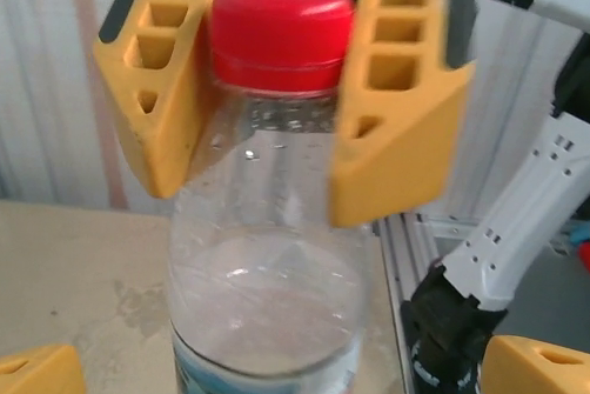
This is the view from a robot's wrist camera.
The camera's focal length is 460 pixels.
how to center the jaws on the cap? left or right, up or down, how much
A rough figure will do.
Right 0.00 m, up 0.06 m

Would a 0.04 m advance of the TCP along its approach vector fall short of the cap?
No

